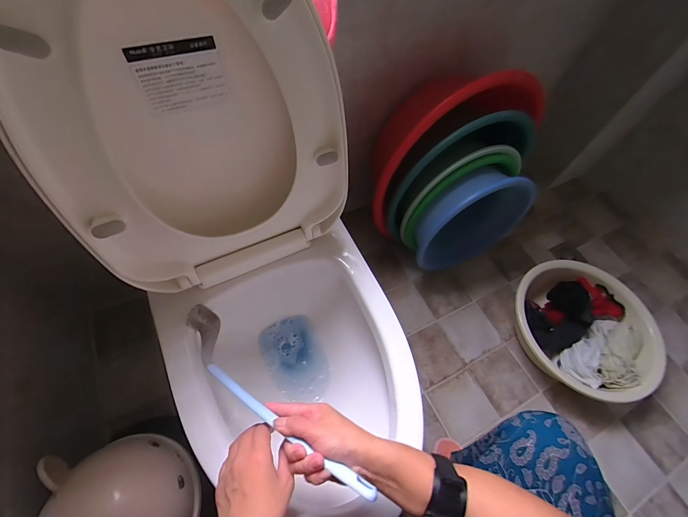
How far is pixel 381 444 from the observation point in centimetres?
34.8

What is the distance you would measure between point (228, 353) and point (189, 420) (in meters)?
0.236

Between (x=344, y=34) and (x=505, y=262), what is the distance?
2.774ft

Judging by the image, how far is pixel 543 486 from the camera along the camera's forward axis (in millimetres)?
387

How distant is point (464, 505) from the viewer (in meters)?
0.319

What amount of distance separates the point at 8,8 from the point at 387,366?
57.2cm

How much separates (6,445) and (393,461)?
0.622 meters

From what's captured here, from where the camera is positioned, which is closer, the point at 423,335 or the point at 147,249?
the point at 147,249

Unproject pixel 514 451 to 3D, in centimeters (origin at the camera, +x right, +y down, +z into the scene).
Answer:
(23.3, 26.3, 42.1)

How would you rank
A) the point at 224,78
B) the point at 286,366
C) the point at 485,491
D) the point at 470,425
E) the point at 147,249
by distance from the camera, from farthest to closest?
1. the point at 470,425
2. the point at 286,366
3. the point at 147,249
4. the point at 224,78
5. the point at 485,491

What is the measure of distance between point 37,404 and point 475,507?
0.754 metres

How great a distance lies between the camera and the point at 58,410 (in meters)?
0.617

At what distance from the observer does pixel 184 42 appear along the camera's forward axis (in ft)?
1.088

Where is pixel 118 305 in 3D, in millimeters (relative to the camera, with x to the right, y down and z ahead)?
(-593, 123, 811)

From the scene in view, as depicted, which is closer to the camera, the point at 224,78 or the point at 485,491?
the point at 485,491

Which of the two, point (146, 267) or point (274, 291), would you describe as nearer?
point (146, 267)

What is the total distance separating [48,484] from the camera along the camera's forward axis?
42.9 centimetres

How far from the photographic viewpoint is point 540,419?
0.429 metres

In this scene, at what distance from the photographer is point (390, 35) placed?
2.116 ft

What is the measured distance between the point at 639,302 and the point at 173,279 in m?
1.178

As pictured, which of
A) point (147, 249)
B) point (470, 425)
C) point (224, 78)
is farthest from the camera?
point (470, 425)

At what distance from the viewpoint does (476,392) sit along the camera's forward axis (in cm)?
85.2

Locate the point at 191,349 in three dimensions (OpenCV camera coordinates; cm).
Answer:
(-24.2, 14.4, 49.0)
